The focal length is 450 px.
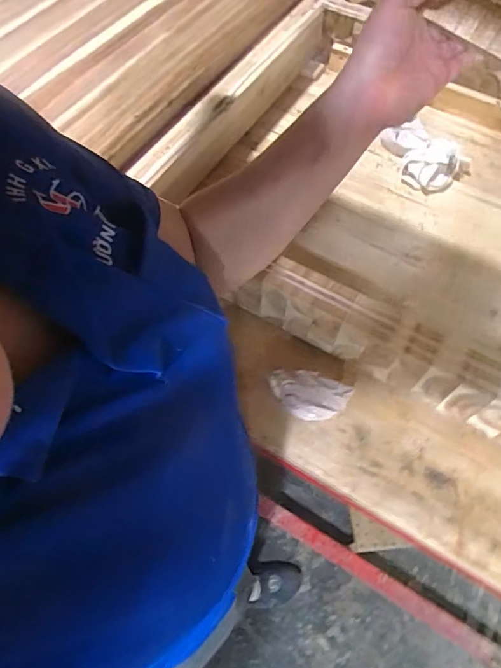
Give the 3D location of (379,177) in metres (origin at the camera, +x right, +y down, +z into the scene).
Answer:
(0.245, -0.296, 0.857)

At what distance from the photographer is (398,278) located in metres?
0.740

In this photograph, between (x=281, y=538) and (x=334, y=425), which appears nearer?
(x=334, y=425)

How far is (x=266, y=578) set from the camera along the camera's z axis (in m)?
1.208

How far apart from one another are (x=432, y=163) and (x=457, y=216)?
10.5 cm

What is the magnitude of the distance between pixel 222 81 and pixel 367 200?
1.062 feet

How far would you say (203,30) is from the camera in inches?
32.27

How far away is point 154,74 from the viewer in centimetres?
75.2

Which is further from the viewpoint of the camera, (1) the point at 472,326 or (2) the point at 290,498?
(2) the point at 290,498

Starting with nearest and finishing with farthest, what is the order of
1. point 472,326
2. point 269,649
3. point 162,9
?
point 472,326 → point 162,9 → point 269,649

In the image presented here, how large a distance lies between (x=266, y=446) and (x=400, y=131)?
25.87 inches

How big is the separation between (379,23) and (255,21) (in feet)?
2.158

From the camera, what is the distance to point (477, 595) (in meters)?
1.211

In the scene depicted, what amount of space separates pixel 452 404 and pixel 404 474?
110mm

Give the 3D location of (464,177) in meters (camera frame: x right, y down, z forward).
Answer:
(0.402, -0.295, 0.852)

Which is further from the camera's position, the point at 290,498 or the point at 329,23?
the point at 290,498

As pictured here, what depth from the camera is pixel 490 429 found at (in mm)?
590

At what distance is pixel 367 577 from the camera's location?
1182mm

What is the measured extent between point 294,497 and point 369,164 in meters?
0.953

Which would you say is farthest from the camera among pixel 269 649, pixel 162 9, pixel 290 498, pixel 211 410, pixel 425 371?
pixel 290 498

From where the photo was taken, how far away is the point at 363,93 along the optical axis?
0.323 meters

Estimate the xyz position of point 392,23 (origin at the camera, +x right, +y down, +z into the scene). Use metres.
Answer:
(0.098, -0.213, 0.311)

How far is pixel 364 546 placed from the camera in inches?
46.09
